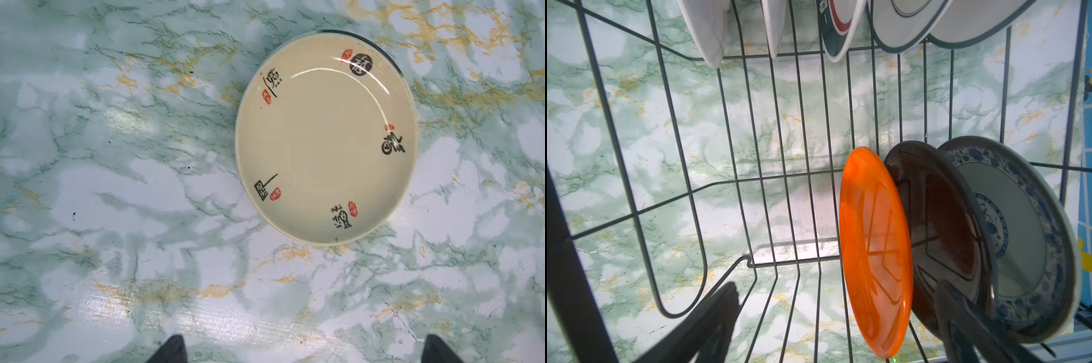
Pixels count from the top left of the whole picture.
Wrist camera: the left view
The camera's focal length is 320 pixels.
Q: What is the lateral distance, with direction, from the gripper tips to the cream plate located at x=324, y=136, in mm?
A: Right: 22 millimeters
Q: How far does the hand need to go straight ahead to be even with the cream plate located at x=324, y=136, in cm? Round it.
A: 19 centimeters
